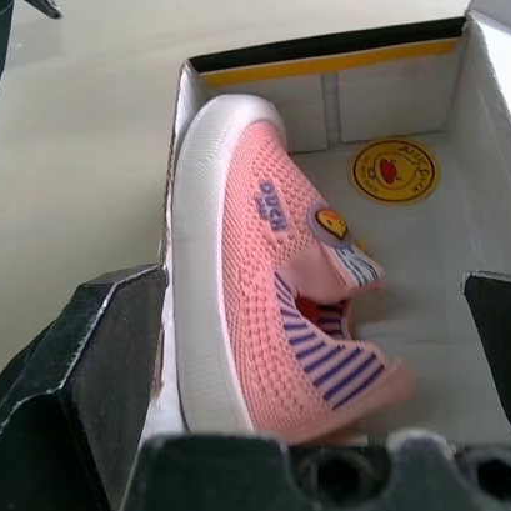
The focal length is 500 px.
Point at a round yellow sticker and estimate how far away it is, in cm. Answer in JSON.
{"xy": [392, 171], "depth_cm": 25.7}
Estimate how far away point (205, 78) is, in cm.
22.1
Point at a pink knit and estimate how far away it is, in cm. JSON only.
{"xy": [309, 379], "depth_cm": 17.0}
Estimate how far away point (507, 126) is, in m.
0.179
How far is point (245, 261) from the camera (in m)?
0.181
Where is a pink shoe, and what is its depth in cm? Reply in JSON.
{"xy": [267, 262], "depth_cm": 19.1}
